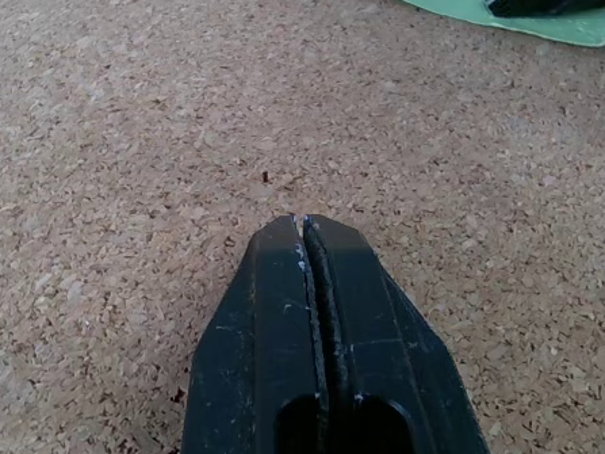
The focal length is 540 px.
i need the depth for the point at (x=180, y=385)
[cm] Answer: Around 9.4cm.
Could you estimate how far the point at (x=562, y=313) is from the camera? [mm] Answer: About 106mm from the camera.
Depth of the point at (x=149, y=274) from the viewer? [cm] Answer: Roughly 10.7cm.
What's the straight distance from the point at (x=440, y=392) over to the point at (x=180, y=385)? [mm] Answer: They're about 48mm apart.
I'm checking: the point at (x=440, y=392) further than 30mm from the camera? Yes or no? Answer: Yes
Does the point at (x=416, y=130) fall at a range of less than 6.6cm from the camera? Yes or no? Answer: No
